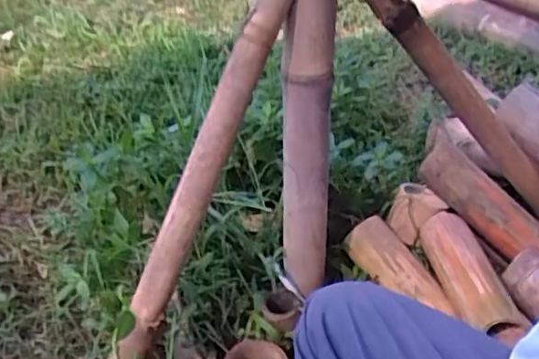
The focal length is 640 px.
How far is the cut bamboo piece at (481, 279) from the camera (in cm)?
85.3
